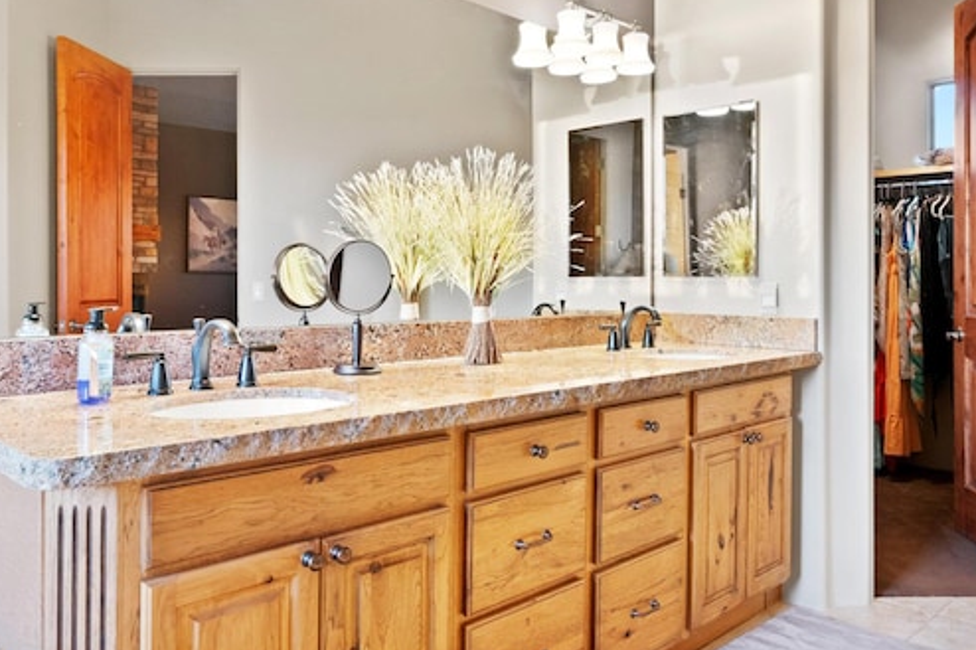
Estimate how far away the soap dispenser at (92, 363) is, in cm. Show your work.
Edges: (96, 308), (91, 406)
True span ≈ 19.8 cm
Apparent span = √((96 - 91)² + (406 - 308)²) = 98 px
Focal length ≈ 810 px
Depth = focal length · true span / apparent span = 810 · 19.8 / 98 = 163.7 cm
